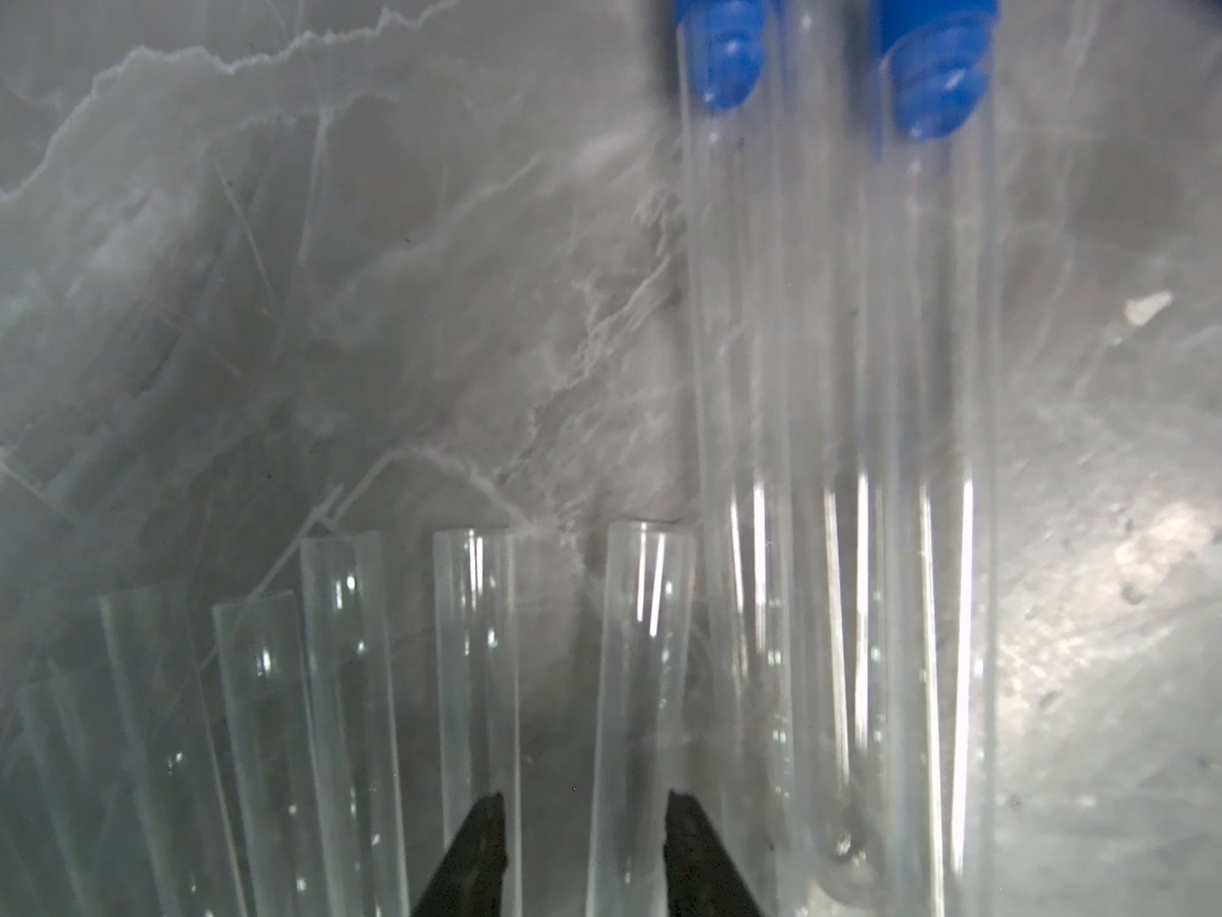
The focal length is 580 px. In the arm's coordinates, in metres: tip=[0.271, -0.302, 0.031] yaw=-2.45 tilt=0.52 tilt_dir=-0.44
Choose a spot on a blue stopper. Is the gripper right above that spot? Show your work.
Blue stopper: at (937, 20)
Where the gripper would land: (622, 777)
Error right in the image ~ 0.050 m
Error up in the image ~ 0.113 m
Image right, in the arm's axes = (cos(yaw), sin(yaw)) = (cos(-2.45), sin(-2.45)) = (-0.770, -0.638)
Image up, in the arm's axes = (-sin(yaw), cos(yaw)) = (0.638, -0.770)
Move = error right * image right + error up * image up = 0.050 * (-0.770, -0.638) + 0.113 * (0.638, -0.770) = (0.034, -0.119) m
New position = tip + move = (0.271, -0.302) + (0.034, -0.119) = (0.305, -0.421) m
Length of the move = sqrt(0.034**2 + (-0.119)**2) = 0.124 m
Lined up (within 0.02 m)? 0.124 >= 0.02, so no
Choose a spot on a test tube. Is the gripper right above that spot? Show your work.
Test tube: at (651, 552)
Where the gripper would land: (622, 777)
Error right in the image ~ 0.006 m
Error up in the image ~ 0.040 m
Image right, in the arm's axes = (cos(yaw), sin(yaw)) = (cos(-2.45), sin(-2.45)) = (-0.770, -0.638)
Image up, in the arm's axes = (-sin(yaw), cos(yaw)) = (0.638, -0.770)
Move = error right * image right + error up * image up = 0.006 * (-0.770, -0.638) + 0.040 * (0.638, -0.770) = (0.021, -0.035) m
New position = tip + move = (0.271, -0.302) + (0.021, -0.035) = (0.292, -0.337) m
Length of the move = sqrt(0.021**2 + (-0.035)**2) = 0.041 m
Lined up (within 0.02 m)? 0.041 >= 0.02, so no
